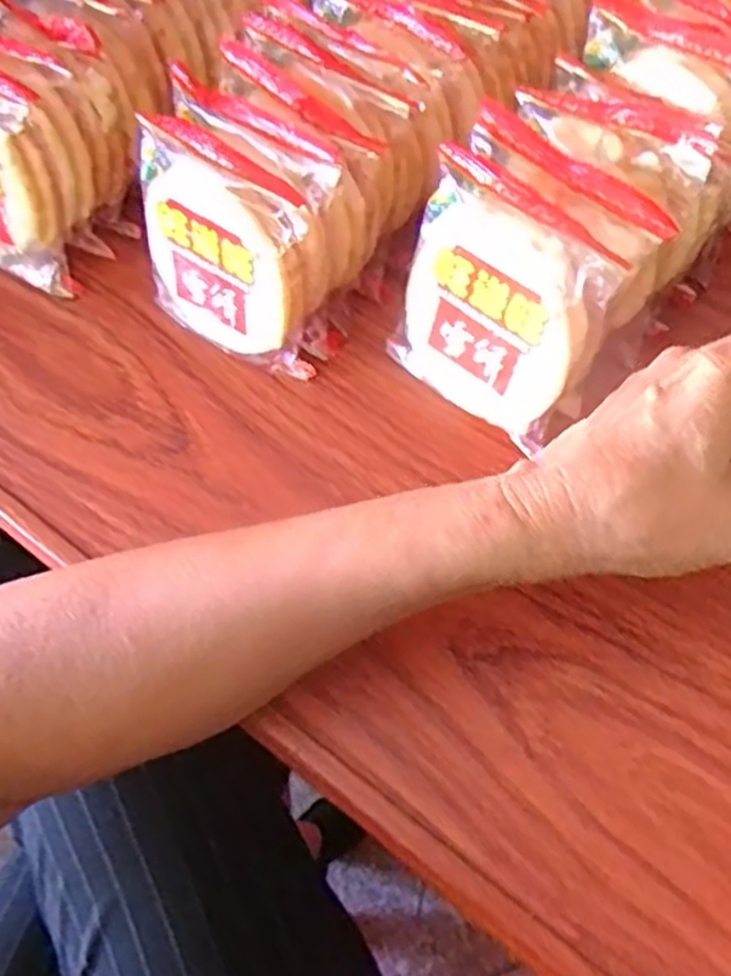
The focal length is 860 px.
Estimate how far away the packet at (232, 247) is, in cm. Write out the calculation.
Edges: (142, 118), (309, 378)
True span ~ 13.0 cm
Span in pixels = sqrt((309 - 142)**2 + (378 - 118)**2) = 309 px
Depth = focal length * true span / span in pixels = 860 * 13.0 / 309 = 36.2 cm
